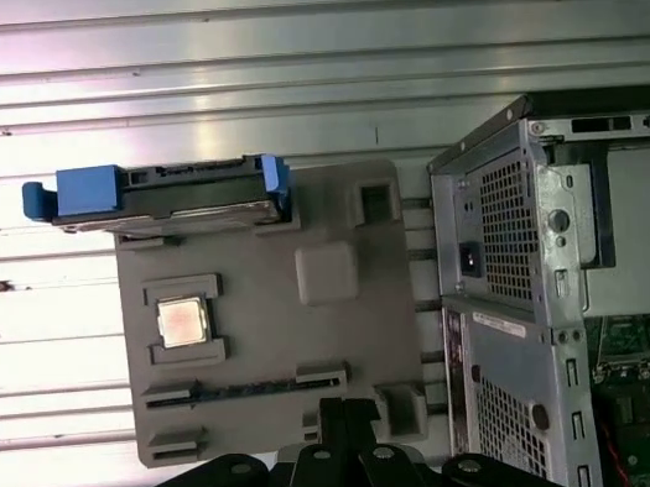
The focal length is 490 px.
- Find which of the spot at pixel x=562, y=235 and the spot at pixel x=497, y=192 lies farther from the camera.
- the spot at pixel x=497, y=192
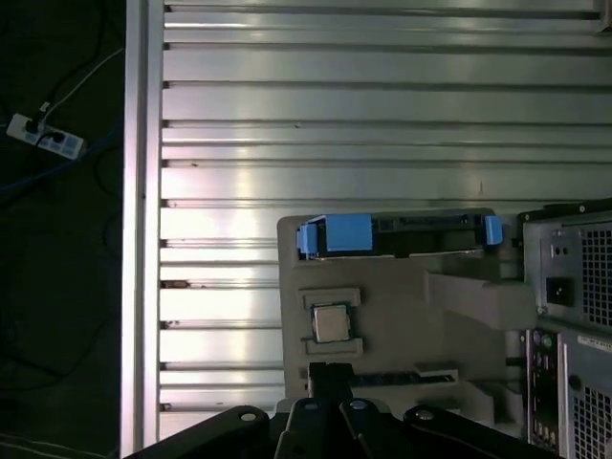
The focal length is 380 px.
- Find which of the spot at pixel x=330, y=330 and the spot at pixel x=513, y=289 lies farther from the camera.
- the spot at pixel x=330, y=330
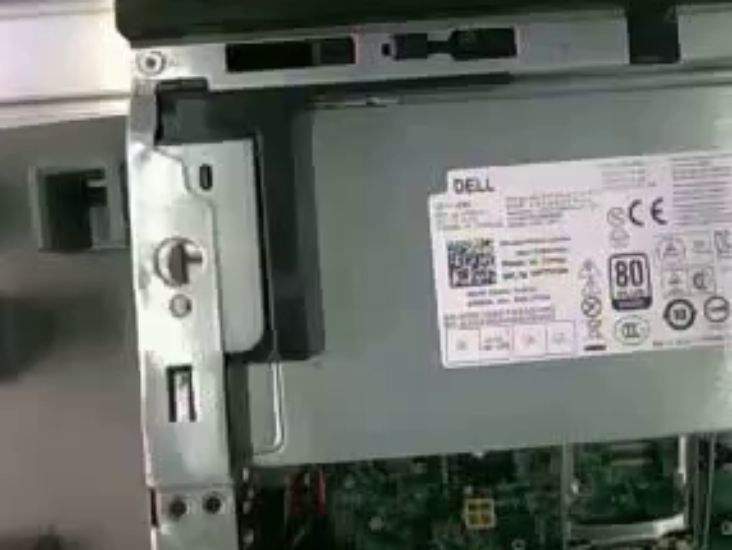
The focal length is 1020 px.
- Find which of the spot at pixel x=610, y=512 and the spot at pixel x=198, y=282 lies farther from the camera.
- the spot at pixel x=610, y=512
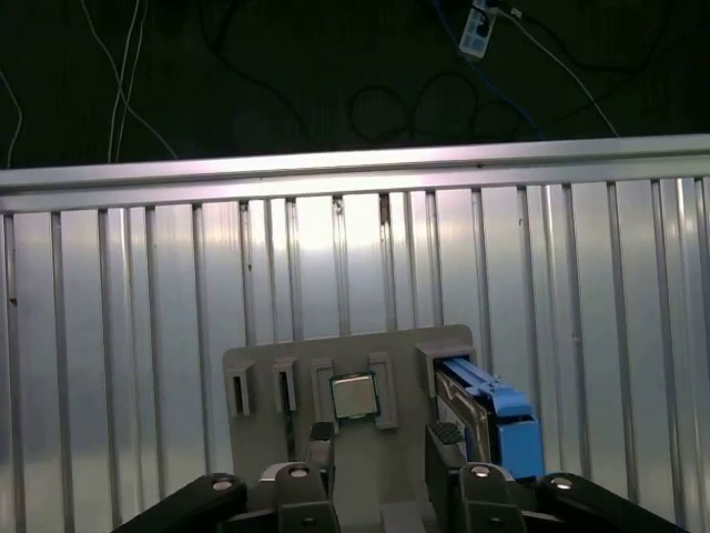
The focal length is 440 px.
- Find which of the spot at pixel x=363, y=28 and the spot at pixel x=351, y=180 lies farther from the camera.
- the spot at pixel x=363, y=28
